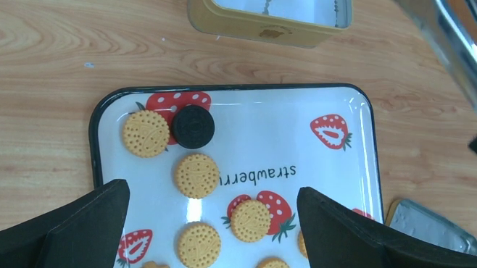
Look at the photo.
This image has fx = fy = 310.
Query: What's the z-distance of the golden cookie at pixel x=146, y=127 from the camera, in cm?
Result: 31.3
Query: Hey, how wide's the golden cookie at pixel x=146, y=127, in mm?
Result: 46
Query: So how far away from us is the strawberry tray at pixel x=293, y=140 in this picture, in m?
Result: 0.386
